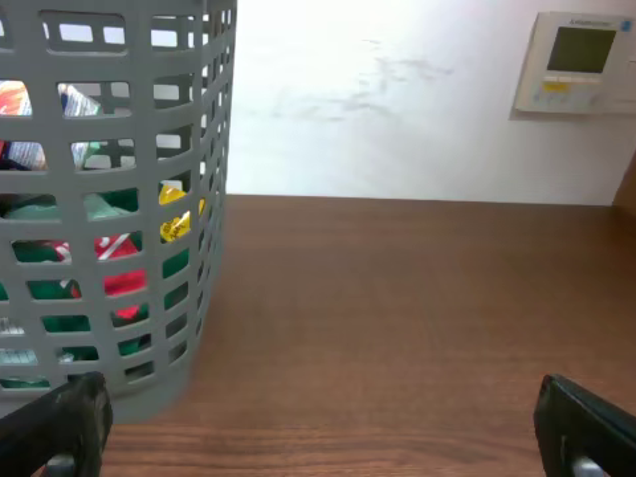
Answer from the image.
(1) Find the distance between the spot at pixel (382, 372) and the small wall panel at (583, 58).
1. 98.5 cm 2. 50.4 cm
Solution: 2. 50.4 cm
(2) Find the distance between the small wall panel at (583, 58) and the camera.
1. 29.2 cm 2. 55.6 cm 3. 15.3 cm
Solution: 2. 55.6 cm
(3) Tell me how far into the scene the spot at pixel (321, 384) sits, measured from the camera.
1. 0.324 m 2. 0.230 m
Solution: 1. 0.324 m
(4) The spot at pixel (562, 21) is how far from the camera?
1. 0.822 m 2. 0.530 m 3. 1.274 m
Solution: 2. 0.530 m
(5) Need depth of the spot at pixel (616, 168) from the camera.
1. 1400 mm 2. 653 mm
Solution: 2. 653 mm
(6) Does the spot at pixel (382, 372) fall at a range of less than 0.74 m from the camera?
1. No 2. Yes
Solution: 2. Yes
